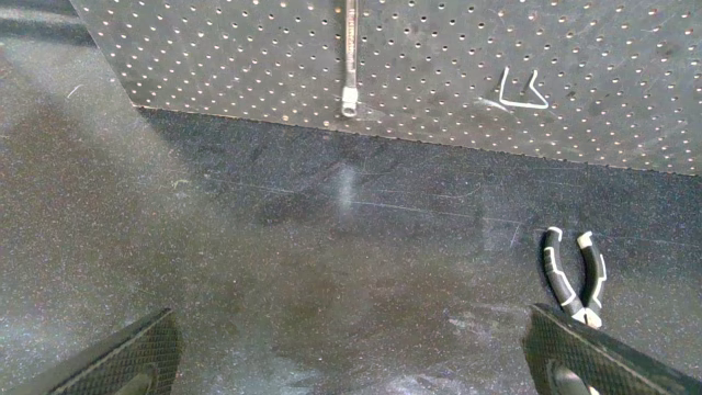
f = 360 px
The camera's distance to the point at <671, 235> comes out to 38.7 cm.
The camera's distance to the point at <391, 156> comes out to 43.5 cm.
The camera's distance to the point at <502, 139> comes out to 42.3 cm.
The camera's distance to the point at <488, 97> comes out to 37.6 cm.
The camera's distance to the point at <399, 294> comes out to 35.2 cm.
